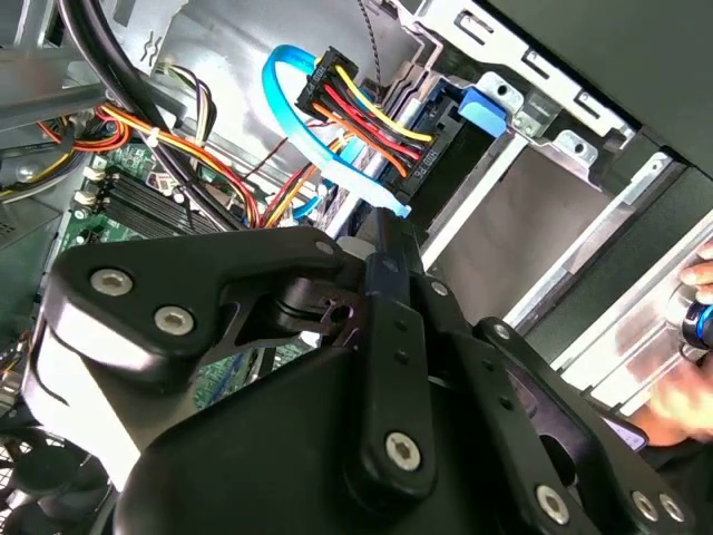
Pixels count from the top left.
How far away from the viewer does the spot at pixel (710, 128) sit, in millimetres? It's roughly 139 mm from the lens.
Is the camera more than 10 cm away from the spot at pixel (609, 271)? yes
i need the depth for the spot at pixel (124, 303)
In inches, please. Maybe 2.8 in.
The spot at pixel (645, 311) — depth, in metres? Somewhere near 0.379 m.
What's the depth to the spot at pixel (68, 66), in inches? Approximately 8.9 in.
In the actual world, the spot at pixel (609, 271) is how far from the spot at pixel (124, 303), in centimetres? I'd say 16.0 cm.
